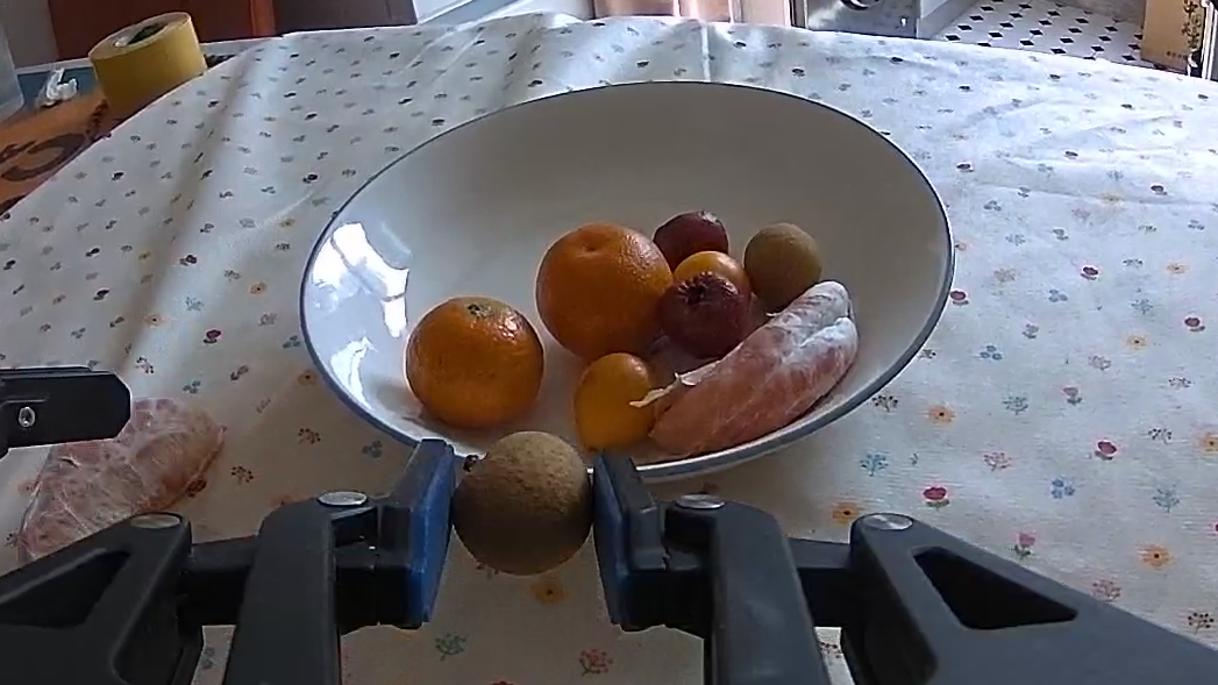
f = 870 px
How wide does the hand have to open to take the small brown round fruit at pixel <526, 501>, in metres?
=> 0.022 m
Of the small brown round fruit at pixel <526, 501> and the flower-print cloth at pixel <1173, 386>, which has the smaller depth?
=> the small brown round fruit
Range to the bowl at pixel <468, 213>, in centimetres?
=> 33.3 cm
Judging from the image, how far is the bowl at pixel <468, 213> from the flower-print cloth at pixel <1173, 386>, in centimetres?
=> 26.0 cm
